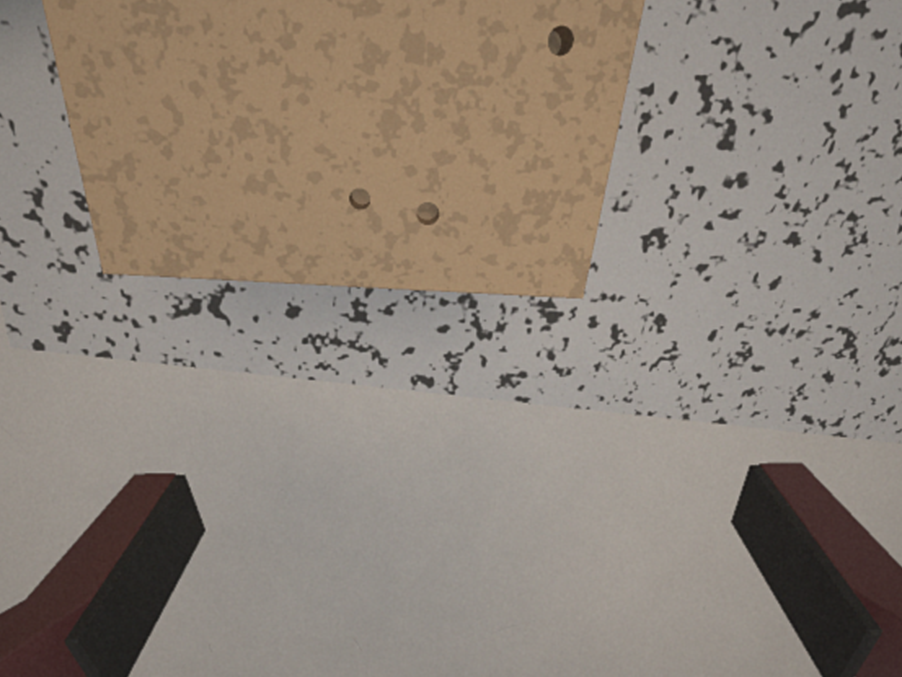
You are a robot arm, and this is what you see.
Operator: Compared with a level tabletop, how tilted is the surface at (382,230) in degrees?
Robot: 0 degrees
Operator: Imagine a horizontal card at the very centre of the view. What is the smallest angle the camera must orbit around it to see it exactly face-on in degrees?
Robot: 26 degrees
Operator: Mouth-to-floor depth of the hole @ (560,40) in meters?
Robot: 0.01 m
